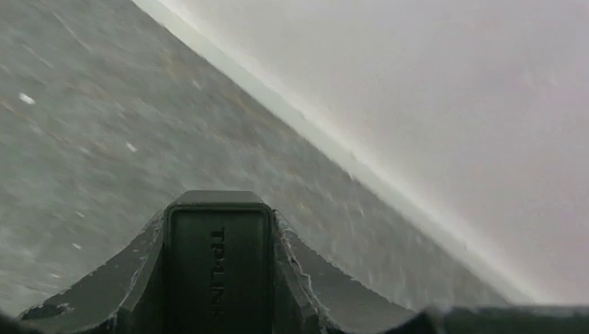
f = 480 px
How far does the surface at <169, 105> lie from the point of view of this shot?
It's 43.5 cm away.

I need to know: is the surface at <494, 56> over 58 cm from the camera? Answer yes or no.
no

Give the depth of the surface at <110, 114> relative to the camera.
Somewhere near 40.9 cm.

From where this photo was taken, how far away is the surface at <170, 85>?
Somewhere near 44.3 cm.

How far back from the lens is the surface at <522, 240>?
Maybe 48.7 cm.

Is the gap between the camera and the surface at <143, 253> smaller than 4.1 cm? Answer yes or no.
no

